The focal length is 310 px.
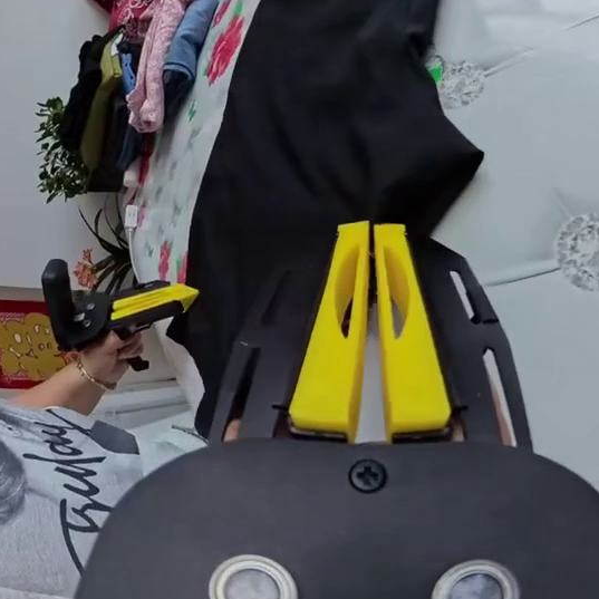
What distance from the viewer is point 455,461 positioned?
48 mm

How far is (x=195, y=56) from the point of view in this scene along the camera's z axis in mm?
618

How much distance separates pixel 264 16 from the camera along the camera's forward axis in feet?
1.04

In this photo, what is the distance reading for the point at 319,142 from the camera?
25.2cm

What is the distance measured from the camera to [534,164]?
0.13 m

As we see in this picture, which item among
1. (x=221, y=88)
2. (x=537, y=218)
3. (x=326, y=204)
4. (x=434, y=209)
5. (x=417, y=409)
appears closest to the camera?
(x=417, y=409)

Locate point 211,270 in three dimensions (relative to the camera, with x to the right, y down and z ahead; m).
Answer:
(-0.122, -0.037, 0.432)

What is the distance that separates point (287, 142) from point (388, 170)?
139 millimetres

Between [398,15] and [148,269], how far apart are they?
81.1cm

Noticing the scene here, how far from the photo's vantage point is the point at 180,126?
0.67m

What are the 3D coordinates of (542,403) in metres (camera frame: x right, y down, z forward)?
(0.129, 0.065, 0.139)

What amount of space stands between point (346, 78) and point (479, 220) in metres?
0.17

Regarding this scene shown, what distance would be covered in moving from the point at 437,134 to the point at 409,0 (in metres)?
0.13

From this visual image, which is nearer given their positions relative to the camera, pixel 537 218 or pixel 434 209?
pixel 537 218

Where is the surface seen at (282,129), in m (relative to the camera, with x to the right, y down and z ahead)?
(-0.022, -0.170, 0.292)

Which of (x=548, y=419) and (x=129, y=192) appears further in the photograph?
(x=129, y=192)

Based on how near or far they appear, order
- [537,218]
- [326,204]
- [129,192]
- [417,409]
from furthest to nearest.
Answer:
[129,192], [326,204], [537,218], [417,409]

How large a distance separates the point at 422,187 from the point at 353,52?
0.15 m

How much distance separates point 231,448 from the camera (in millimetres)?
57

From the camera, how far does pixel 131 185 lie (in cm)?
104.9

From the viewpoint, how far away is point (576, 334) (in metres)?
0.12

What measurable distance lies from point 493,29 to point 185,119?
0.69m

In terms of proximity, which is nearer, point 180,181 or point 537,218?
point 537,218
